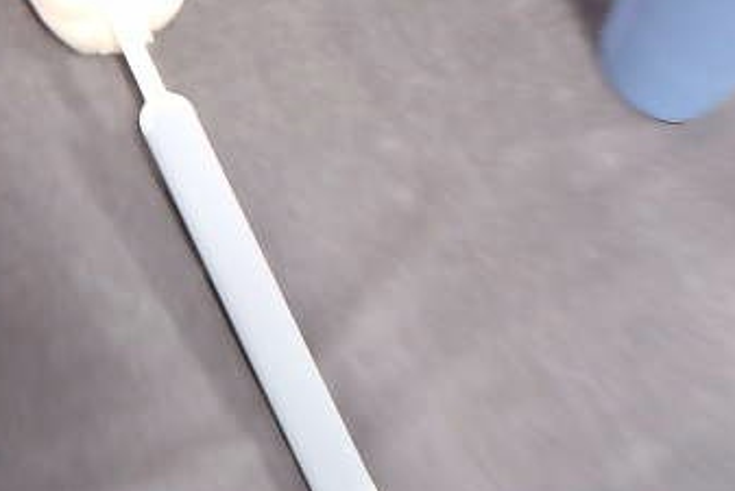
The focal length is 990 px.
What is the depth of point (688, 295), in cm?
37.6
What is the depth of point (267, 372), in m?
0.316
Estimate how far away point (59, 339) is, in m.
0.317
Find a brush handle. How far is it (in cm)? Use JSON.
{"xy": [258, 313], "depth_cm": 31.8}
